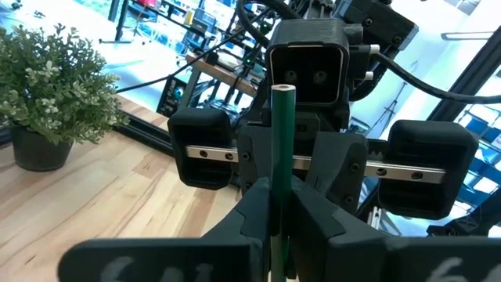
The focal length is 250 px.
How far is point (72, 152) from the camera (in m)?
0.469
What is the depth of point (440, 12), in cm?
373.1
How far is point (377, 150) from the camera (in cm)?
16.3
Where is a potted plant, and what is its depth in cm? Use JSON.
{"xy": [59, 104], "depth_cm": 32.7}
